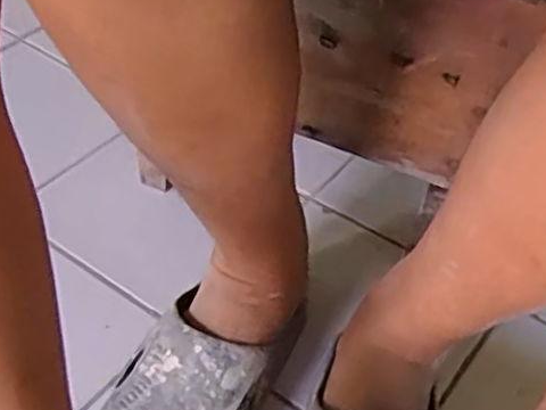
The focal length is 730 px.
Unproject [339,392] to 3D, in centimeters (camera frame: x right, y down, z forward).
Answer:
(4.4, 12.7, 48.8)

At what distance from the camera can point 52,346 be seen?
29.3 centimetres

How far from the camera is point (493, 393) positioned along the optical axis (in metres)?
0.651

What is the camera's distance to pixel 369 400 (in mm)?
475

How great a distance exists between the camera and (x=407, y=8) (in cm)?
50.0

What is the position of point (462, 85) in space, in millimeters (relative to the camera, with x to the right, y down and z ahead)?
(127, -78, 521)

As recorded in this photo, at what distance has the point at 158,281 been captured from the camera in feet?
3.029

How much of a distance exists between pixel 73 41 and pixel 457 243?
210 mm

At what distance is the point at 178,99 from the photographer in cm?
32.0

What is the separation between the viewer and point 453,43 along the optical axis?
1.660 feet

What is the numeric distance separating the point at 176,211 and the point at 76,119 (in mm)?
217

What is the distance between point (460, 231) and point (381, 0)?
0.194 metres

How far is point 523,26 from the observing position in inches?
18.97

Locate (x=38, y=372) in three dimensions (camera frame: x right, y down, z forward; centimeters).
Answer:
(-9.2, 6.6, 27.4)

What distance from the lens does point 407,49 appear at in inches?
20.39
